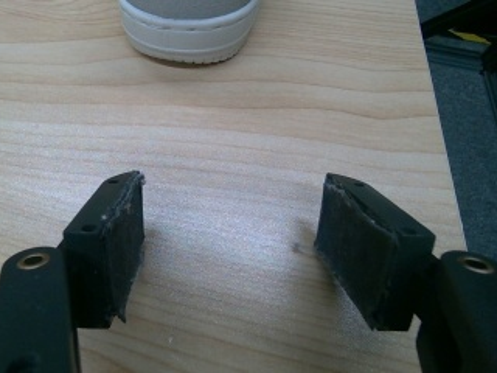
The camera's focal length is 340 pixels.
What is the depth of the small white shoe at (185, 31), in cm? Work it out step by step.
Actual size: about 5.1 cm
Endpoints: (126, 31), (249, 31)
Apparent size = 249 - 126 = 123 px
Distance from the camera = focal length * actual size / apparent size = 340 * 5.1 / 123 = 14.1 cm
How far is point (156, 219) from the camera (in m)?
0.111
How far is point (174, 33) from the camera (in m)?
0.130
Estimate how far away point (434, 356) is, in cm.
6.1
